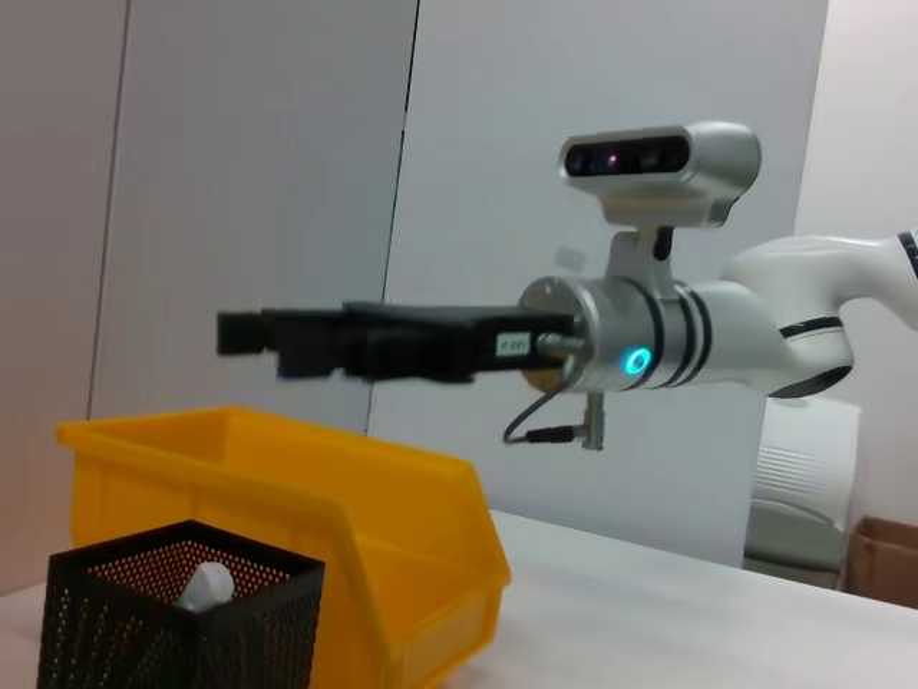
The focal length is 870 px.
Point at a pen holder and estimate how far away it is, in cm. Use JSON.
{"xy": [171, 632], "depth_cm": 28.7}
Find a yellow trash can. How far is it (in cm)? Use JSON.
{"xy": [360, 504], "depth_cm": 54.5}
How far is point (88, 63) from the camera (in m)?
0.55
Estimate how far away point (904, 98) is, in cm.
259.1
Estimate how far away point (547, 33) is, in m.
0.89
